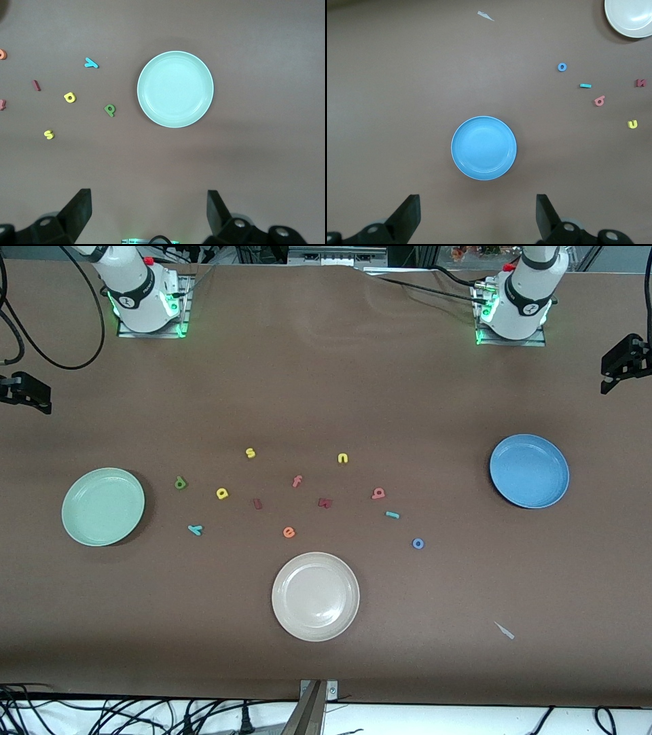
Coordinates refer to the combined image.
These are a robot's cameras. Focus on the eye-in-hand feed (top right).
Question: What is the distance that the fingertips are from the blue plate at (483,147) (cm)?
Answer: The blue plate at (483,147) is 44.8 centimetres away.

